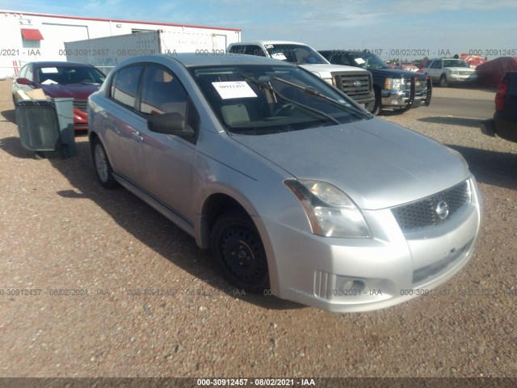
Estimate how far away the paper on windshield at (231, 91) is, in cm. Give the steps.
Edge pixels: (211, 82), (257, 96)
True size ≈ 39.8 cm
Apparent size = √((257 - 211)² + (96 - 82)²) = 48 px
Focal length ≈ 420 px
Distance from the camera = focal length × true size / apparent size = 420 × 39.8 / 48 = 348.2 cm
